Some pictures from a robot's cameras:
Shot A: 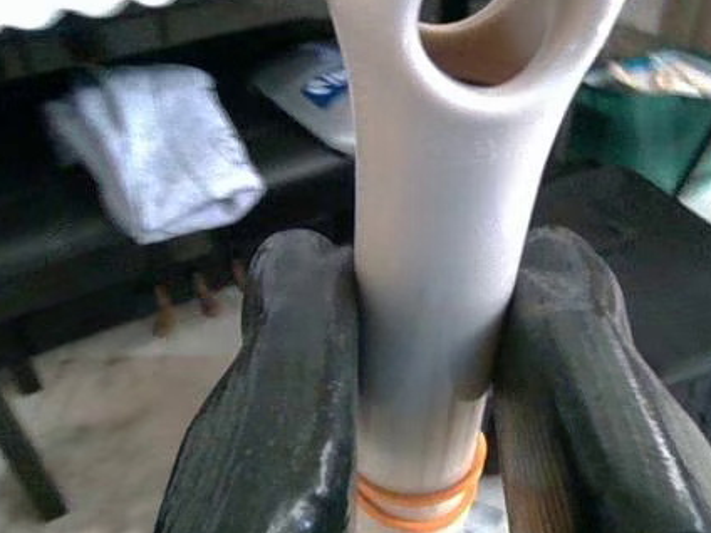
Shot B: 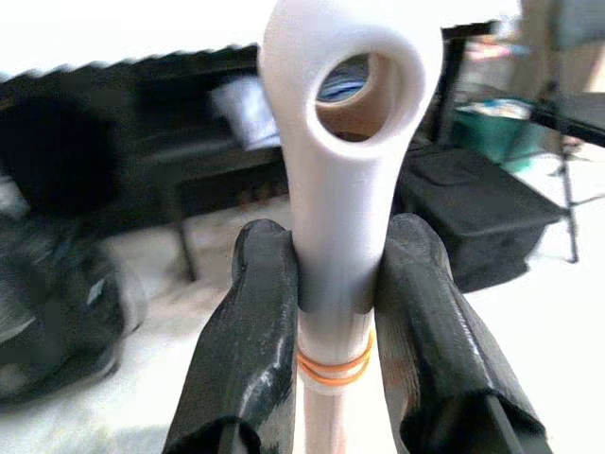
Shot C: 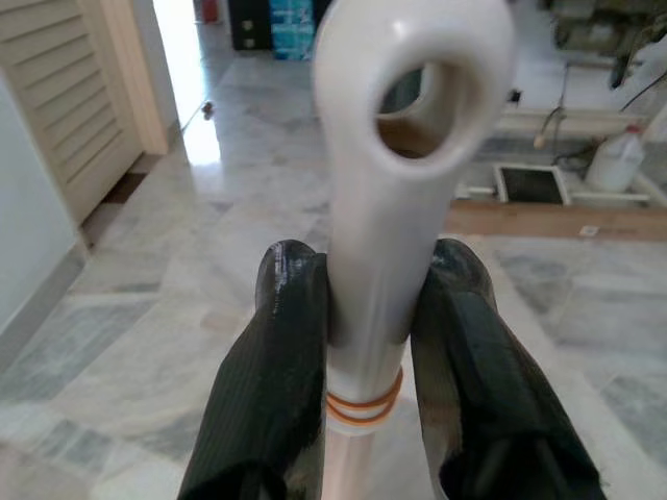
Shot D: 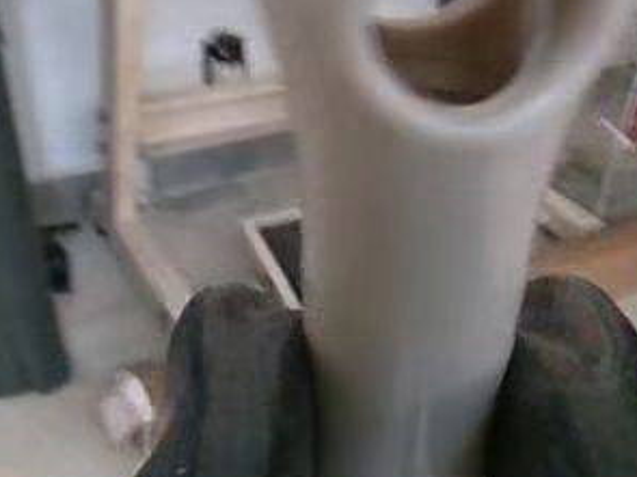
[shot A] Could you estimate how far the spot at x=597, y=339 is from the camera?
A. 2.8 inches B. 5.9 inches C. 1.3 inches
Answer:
A
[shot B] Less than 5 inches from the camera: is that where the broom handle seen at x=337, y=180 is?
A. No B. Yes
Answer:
B
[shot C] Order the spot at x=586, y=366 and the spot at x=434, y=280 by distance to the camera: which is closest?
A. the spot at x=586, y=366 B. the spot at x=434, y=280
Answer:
B
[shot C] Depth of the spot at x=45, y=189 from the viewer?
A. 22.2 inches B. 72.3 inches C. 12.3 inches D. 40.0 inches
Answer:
D
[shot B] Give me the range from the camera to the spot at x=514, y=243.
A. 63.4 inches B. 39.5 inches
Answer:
B
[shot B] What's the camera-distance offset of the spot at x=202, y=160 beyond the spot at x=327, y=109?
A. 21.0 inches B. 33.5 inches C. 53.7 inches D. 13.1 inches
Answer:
B
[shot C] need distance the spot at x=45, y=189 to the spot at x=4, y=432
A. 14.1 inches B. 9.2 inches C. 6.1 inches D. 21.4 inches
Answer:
D
